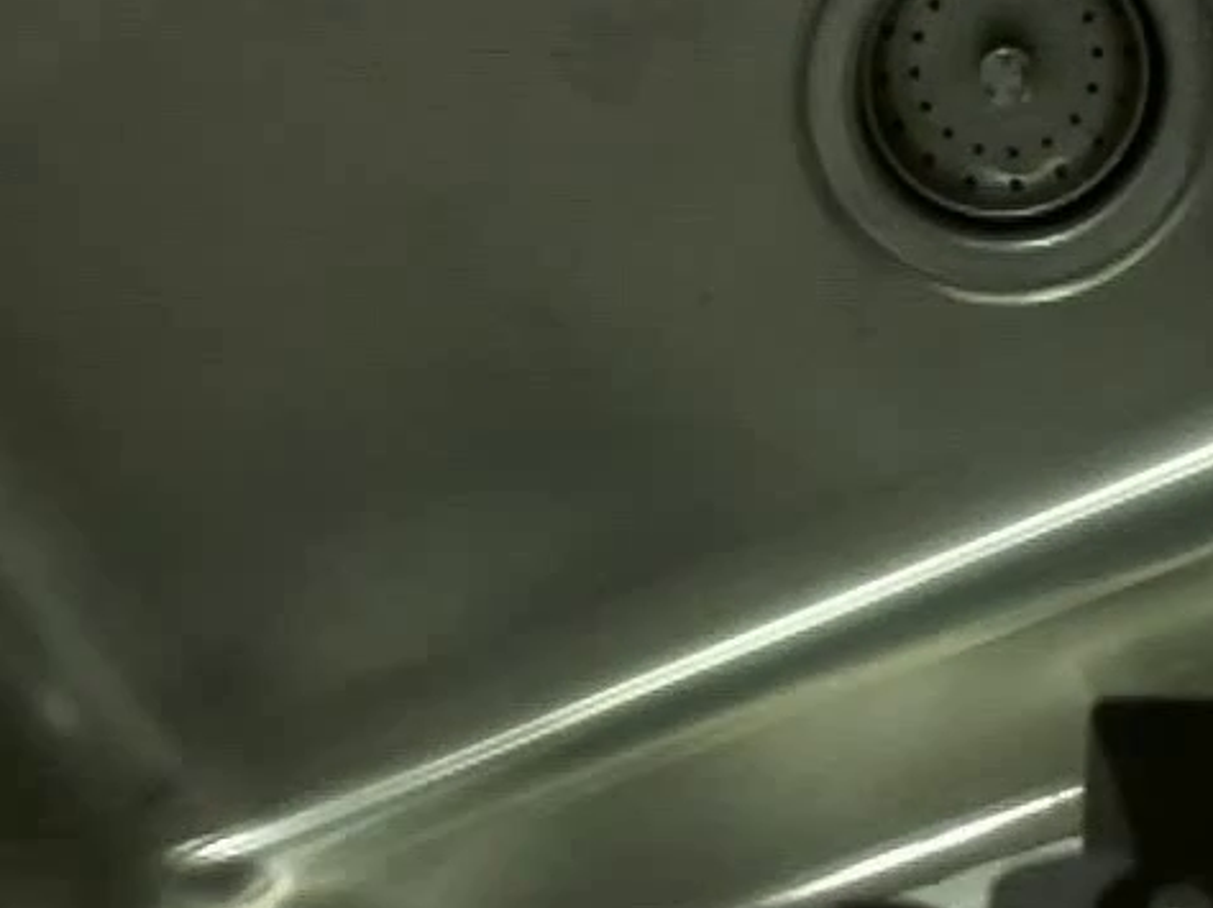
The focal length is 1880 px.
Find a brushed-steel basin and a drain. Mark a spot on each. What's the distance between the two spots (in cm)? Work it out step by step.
Brushed-steel basin: at (14, 208), depth ≈ 52.6 cm
Drain: at (1014, 67), depth ≈ 50.9 cm
Gap across the image ≈ 28.0 cm
Depth gap = 52.6 - 50.9 = 1.7 cm
Total distance = √(gap across the image² + depth gap²) = √(28.0² + 1.7²) = 28.1 cm
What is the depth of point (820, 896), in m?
0.509
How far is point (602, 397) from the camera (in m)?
0.558
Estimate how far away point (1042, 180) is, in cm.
52.5
